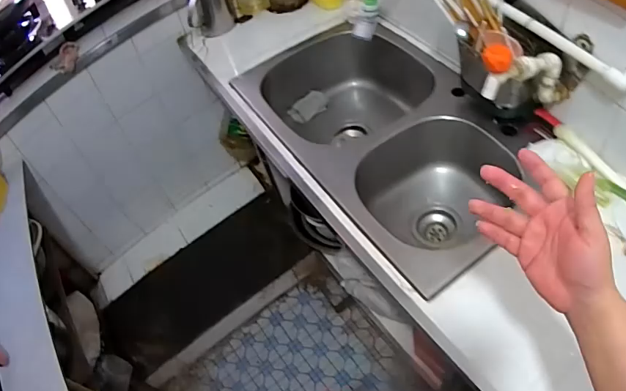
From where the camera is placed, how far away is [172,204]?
5.634 feet

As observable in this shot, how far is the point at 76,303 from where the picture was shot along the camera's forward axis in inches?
57.28

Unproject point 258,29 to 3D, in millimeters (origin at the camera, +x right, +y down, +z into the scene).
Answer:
(-179, -479, 1251)

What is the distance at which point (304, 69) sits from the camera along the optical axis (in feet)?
3.892

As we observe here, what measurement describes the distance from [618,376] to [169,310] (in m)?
1.559

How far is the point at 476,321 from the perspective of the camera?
62.9cm

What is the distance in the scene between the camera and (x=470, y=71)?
2.671 feet

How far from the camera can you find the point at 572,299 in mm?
325

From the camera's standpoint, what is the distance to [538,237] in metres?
0.369

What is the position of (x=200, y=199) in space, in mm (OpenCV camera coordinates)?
(-459, 5, 1806)

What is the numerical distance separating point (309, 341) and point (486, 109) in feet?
3.287

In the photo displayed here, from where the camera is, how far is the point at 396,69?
1.133 m

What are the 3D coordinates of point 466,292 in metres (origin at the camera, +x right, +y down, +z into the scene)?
(0.235, 0.149, 0.659)

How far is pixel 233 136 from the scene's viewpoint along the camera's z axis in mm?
1558

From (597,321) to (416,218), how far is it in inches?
25.86

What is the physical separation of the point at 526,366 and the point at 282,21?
3.548 feet
